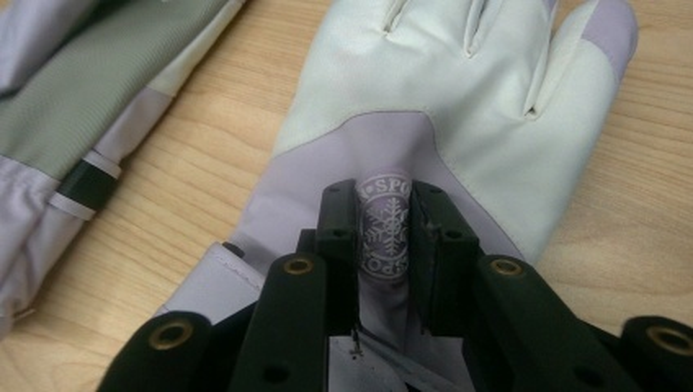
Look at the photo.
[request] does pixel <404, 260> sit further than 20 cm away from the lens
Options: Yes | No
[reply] No
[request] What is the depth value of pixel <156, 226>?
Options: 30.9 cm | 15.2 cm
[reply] 15.2 cm
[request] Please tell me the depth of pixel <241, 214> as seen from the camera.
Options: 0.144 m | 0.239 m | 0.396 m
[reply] 0.144 m
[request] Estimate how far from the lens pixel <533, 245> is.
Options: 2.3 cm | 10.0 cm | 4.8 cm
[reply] 10.0 cm
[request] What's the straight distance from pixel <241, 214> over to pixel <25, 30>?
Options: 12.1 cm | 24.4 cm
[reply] 12.1 cm
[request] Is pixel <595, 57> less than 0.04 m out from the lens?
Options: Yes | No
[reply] No
